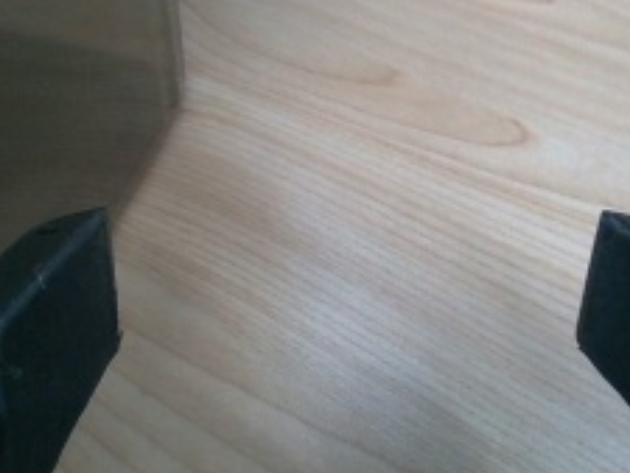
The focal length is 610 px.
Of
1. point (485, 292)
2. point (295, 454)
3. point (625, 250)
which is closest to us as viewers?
point (625, 250)

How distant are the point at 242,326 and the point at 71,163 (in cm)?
7.1

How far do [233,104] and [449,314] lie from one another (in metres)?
0.087

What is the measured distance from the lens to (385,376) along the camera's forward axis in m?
0.132

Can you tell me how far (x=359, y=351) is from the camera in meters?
0.135

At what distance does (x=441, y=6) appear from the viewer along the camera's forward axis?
0.203 m

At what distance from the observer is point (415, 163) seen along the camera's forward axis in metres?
0.165

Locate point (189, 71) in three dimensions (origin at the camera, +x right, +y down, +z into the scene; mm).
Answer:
(-39, -51, 186)

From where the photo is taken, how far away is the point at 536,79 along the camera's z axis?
183 mm

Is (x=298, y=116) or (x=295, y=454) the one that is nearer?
(x=295, y=454)

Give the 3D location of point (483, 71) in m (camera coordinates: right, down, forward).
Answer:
(0.051, -0.050, 0.185)

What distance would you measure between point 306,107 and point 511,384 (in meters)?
0.094

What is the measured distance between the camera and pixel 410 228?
15.4 cm

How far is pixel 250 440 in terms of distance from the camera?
4.91 inches

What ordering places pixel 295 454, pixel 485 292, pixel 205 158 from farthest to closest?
pixel 205 158 > pixel 485 292 > pixel 295 454

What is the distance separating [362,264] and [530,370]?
0.044m

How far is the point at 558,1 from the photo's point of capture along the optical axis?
0.671 feet

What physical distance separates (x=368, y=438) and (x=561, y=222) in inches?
2.88

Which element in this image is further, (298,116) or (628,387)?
(298,116)

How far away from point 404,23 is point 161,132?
3.45 inches

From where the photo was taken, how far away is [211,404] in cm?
12.9

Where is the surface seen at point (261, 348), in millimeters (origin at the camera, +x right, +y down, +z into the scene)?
(-12, 25, 136)

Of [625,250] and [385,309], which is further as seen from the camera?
[385,309]
